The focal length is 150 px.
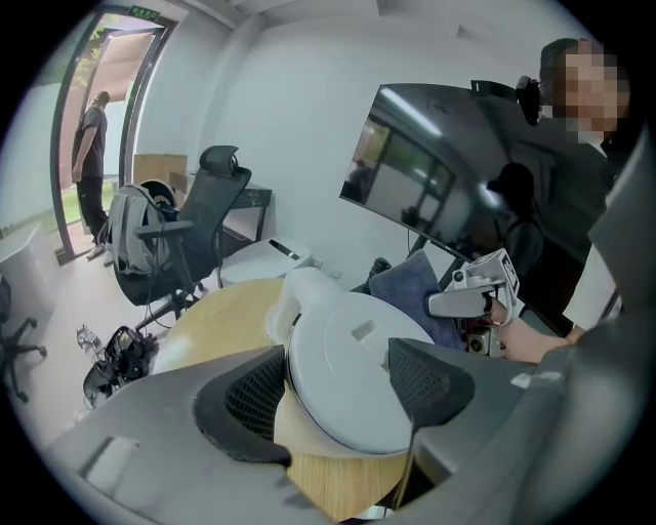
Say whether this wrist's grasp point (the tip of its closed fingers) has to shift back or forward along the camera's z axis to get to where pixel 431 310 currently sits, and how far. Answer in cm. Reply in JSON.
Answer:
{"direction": "forward", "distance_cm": 2.9}

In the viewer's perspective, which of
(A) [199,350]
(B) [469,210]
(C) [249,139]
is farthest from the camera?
(C) [249,139]

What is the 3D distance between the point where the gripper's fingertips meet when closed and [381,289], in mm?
67

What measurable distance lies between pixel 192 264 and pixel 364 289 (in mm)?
954

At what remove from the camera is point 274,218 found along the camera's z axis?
125.9 centimetres

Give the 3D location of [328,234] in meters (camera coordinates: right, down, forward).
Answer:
(-0.024, -0.224, 1.157)

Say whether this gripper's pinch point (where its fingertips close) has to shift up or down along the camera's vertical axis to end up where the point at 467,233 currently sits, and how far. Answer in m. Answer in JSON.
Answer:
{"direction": "up", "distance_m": 0.168}

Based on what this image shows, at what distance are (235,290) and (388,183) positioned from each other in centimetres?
73.5

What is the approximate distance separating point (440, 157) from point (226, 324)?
2.909ft

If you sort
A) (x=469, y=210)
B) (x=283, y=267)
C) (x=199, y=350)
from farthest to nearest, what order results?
1. (x=283, y=267)
2. (x=469, y=210)
3. (x=199, y=350)

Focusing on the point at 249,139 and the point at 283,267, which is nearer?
the point at 283,267

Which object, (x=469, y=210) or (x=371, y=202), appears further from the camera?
(x=371, y=202)

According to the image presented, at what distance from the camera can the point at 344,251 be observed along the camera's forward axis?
3.827 ft

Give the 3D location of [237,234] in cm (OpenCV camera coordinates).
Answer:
(-88.7, -27.8, 131.0)

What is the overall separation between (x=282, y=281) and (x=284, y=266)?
18.75 inches

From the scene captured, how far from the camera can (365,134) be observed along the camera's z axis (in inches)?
25.39

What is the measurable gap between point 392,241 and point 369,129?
697 mm

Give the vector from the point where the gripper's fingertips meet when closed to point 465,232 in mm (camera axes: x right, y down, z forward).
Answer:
(495, -172, 357)

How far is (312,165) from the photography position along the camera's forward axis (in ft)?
3.30

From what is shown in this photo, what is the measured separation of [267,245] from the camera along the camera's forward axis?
1078 millimetres

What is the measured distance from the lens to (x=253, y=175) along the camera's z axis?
3.838ft

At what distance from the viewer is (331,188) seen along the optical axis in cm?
102.5

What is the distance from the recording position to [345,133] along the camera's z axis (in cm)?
85.2

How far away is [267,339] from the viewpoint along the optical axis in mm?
306

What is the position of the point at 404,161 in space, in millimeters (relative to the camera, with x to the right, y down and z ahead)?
(316, -447, 565)

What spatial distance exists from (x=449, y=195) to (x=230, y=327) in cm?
81.4

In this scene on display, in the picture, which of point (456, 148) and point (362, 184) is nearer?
point (456, 148)
